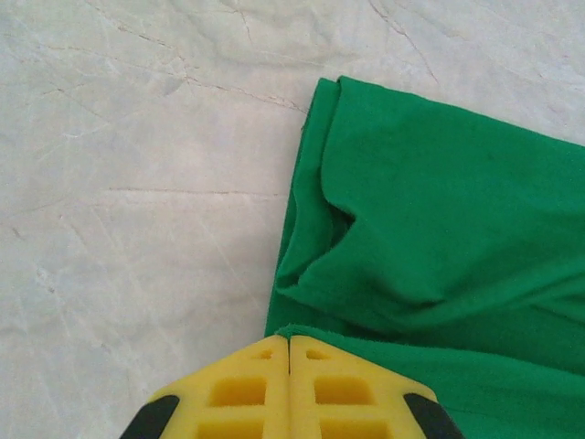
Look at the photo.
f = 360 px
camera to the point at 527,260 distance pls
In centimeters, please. It's about 15.4 centimeters away.
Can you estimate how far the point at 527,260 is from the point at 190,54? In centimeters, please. About 17.3 centimeters, straight-line.
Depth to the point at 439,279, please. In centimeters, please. Estimated at 15.1 centimeters.
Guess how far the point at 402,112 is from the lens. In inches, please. Around 6.3 inches.
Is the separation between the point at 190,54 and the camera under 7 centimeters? No.
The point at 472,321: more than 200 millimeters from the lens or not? No.
